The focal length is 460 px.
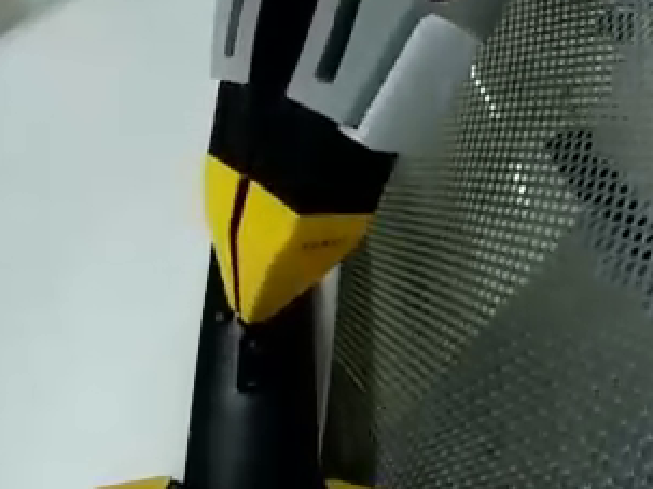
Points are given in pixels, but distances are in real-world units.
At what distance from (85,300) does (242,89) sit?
11.2 cm

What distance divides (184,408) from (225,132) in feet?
0.291

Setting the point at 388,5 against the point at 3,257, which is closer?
the point at 388,5

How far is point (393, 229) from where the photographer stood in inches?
7.56

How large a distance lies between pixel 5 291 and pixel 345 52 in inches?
6.82

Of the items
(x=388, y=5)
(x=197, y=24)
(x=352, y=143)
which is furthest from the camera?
(x=197, y=24)

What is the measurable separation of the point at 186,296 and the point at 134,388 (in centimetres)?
4.2

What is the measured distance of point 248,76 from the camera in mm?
103

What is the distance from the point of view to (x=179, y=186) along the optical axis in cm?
21.3

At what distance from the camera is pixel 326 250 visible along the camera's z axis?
0.353ft

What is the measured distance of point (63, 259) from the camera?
0.176 m

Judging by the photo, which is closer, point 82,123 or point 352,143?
point 352,143

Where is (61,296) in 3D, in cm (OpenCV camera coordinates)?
(-10.8, 2.1, 16.3)

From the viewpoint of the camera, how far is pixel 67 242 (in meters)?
0.184

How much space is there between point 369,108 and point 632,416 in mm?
98

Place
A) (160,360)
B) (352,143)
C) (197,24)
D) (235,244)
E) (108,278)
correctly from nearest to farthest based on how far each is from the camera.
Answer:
(352,143) → (235,244) → (160,360) → (108,278) → (197,24)

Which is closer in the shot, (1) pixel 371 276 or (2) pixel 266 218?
(2) pixel 266 218

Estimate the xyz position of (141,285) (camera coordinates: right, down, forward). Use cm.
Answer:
(-7.3, 1.6, 17.1)

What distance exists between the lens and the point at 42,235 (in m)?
0.185

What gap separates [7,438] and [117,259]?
0.088m

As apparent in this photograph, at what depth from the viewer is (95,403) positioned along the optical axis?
134 mm

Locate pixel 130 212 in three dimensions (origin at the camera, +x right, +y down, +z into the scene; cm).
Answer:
(-9.1, -1.5, 19.9)

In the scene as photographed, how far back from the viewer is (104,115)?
260 mm
